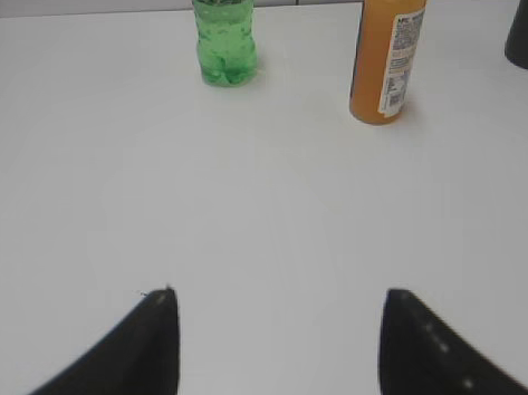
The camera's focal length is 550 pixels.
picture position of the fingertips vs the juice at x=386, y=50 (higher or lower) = lower
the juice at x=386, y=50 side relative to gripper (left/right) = right
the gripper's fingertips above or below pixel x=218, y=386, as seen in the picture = above
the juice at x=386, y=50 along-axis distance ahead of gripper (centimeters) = 36.9
